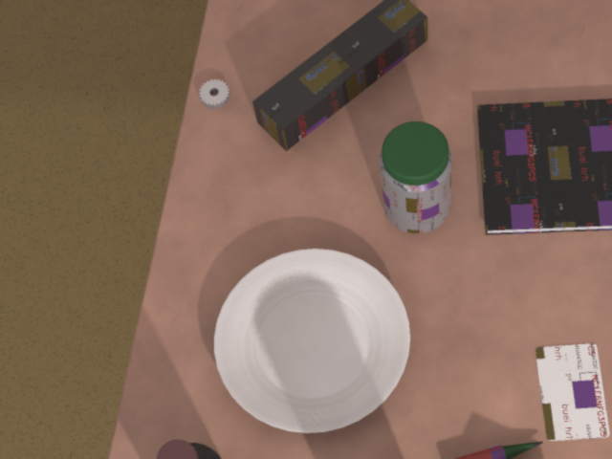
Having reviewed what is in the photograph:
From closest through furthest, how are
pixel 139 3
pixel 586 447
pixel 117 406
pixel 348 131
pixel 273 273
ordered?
pixel 586 447
pixel 273 273
pixel 348 131
pixel 117 406
pixel 139 3

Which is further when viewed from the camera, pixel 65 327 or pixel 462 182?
pixel 65 327

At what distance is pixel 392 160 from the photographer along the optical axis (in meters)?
1.157

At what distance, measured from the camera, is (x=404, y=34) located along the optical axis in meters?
1.294

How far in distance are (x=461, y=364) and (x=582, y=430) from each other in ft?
0.392

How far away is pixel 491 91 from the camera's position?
1.306 metres

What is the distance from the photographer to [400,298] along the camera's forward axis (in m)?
1.195

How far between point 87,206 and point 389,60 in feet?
3.128

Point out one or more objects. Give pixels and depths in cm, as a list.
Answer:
- plate (312, 340): 120.4 cm
- gear (212, 89): 132.8 cm

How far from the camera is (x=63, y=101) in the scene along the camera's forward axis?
88.25 inches

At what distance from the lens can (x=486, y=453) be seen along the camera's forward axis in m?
1.133

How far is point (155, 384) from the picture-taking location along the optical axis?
120.3 centimetres

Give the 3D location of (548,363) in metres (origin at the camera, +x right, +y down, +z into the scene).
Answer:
(0.214, 0.119, 1.178)

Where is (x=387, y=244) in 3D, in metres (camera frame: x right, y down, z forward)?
(0.076, 0.014, 1.244)

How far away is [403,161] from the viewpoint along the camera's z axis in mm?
1156

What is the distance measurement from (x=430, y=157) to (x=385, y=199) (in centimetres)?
7.8

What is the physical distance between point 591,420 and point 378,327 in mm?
203

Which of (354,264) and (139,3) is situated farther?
(139,3)
